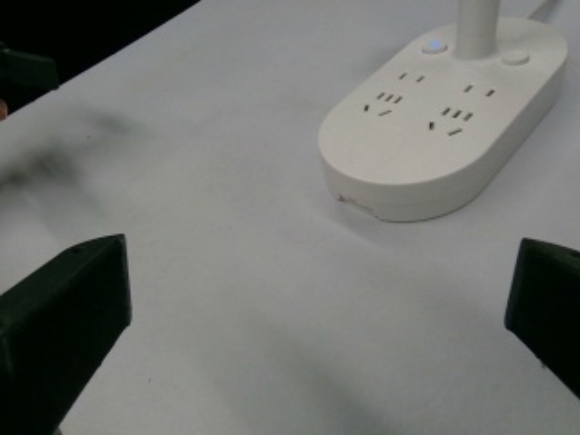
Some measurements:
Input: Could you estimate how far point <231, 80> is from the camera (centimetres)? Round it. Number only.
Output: 39
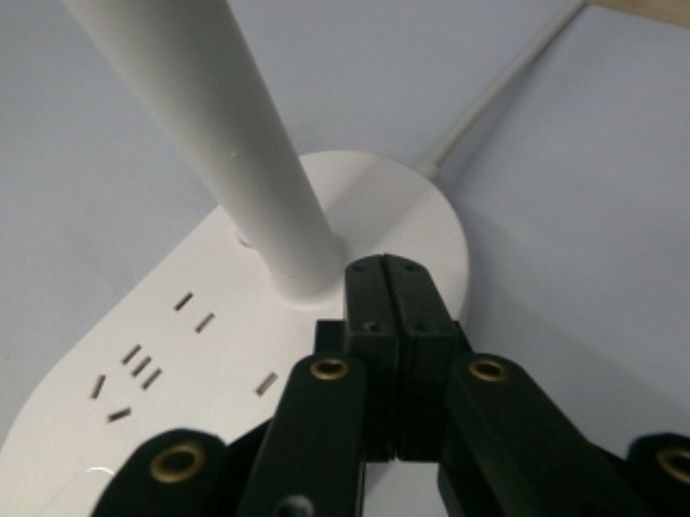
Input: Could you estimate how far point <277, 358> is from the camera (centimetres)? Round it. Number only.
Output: 14
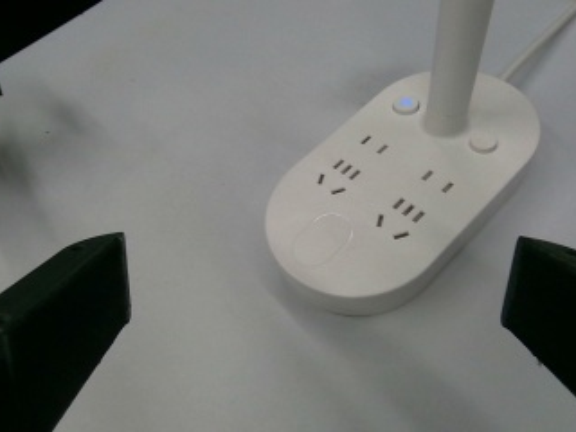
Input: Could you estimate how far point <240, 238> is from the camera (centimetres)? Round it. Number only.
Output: 26
